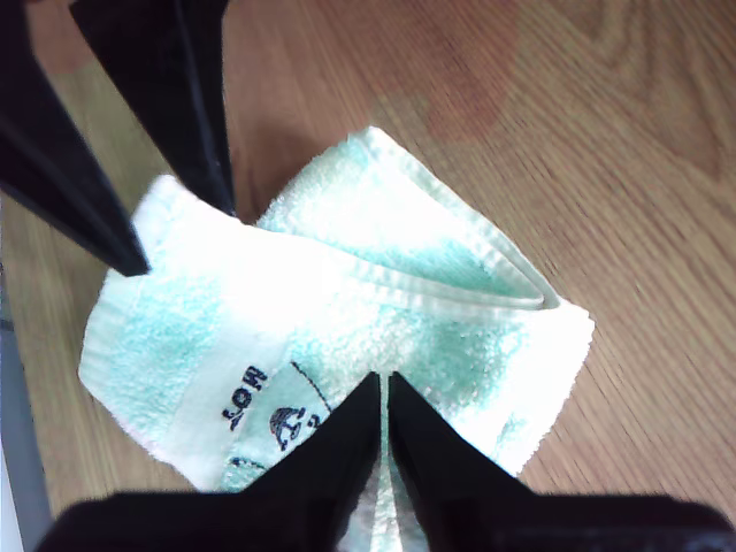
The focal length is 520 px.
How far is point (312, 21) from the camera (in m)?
0.23
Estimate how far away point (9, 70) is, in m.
0.11
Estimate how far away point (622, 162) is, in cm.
19.7
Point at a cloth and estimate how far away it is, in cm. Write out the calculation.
Position in the image: (221, 355)
Edge pixels: (89, 322), (556, 293)
Span in pixels = √((556 - 89)² + (322 - 293)²) = 468 px
Physical span ≈ 14.7 cm
Distance = focal length × physical span / span in pixels = 520 × 14.7 / 468 = 16.3 cm
